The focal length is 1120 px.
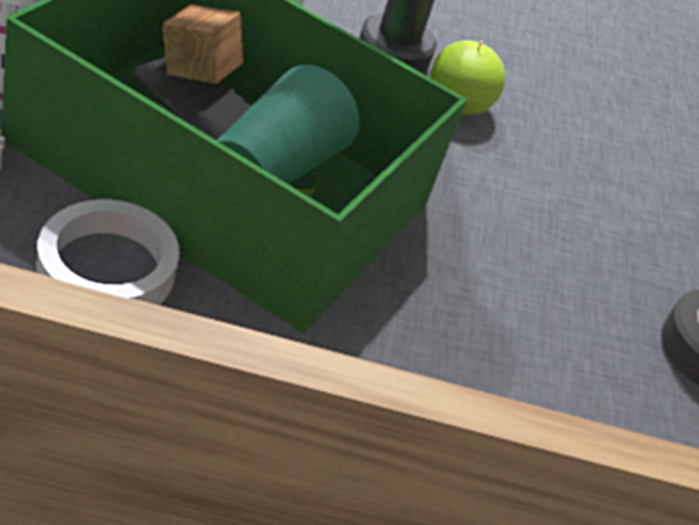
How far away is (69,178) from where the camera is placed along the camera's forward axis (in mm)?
898

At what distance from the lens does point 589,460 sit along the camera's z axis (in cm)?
43.4

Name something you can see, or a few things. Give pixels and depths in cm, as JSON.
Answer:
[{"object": "cup", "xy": [295, 124], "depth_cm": 85.2}, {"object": "cube", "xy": [202, 43], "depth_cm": 90.7}]

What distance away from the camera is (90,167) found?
0.877 metres

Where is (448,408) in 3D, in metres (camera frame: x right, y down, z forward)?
(0.039, 0.056, 0.436)

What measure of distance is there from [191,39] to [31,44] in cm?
13.2

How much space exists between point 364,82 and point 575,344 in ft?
0.923

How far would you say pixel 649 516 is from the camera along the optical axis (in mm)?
453

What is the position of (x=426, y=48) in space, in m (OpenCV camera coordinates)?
(0.076, -0.212, 1.096)

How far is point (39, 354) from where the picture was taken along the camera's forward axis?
0.437 meters

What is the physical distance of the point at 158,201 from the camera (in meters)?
0.856

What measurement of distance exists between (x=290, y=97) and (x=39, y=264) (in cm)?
22.4

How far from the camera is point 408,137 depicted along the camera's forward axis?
951 millimetres

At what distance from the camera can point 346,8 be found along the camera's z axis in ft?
3.859
